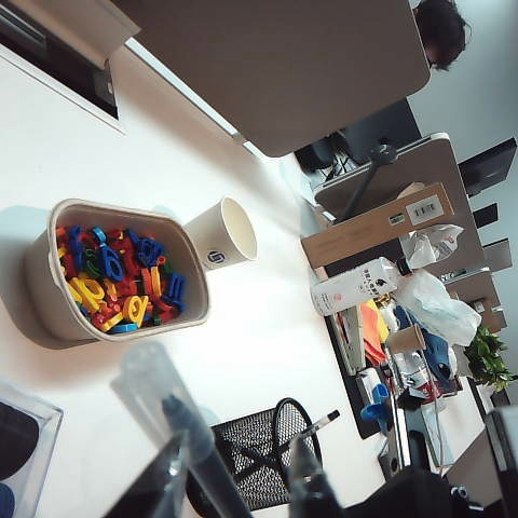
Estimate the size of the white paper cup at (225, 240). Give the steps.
Actual span ≈ 6.4 cm
Edges: (209, 208), (236, 262)
Span in the image = √((236 − 209)² + (262 − 208)²) = 60 px
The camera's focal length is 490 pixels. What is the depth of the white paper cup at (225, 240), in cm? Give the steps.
Depth = focal length × actual span / span in the image = 490 × 6.4 / 60 = 52.3 cm
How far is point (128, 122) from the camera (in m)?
0.574
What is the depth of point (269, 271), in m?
0.790
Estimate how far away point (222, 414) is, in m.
0.524
